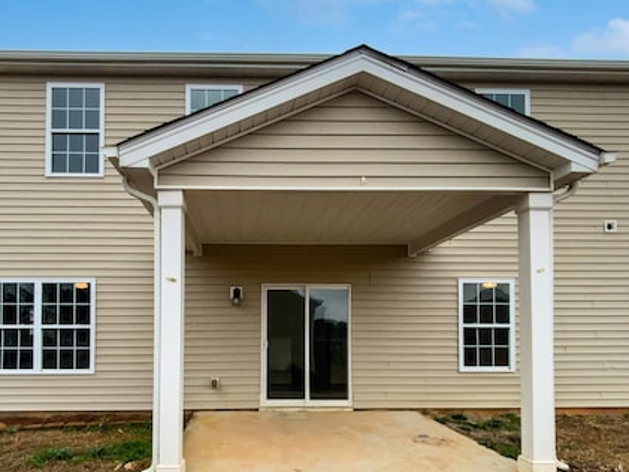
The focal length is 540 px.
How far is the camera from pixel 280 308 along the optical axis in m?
8.50

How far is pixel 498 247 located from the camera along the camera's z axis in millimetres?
8702

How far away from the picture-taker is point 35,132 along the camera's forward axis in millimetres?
8409

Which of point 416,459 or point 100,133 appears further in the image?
point 100,133

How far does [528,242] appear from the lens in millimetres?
5050

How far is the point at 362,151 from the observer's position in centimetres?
516

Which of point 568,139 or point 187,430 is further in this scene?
point 187,430

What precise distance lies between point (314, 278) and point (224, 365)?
1930mm

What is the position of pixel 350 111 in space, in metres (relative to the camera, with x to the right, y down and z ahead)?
(0.34, -1.16, 5.20)

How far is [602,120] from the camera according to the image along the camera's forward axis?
8728mm

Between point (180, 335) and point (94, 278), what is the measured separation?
156 inches

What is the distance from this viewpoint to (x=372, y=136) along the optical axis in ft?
17.0

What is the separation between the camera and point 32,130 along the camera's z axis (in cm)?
841

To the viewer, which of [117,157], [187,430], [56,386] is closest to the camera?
[117,157]

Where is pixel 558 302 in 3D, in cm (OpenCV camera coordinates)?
(389, 106, 845)

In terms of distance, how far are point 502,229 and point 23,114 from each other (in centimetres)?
762

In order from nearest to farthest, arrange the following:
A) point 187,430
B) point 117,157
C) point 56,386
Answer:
1. point 117,157
2. point 187,430
3. point 56,386

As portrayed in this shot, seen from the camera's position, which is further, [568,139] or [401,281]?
[401,281]

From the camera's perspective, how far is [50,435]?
6.94 m

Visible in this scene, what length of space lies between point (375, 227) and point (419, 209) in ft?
3.84

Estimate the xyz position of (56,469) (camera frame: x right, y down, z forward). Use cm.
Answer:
(-257, 233, 531)

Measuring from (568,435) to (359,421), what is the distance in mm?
2711

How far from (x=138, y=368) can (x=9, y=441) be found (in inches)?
75.4
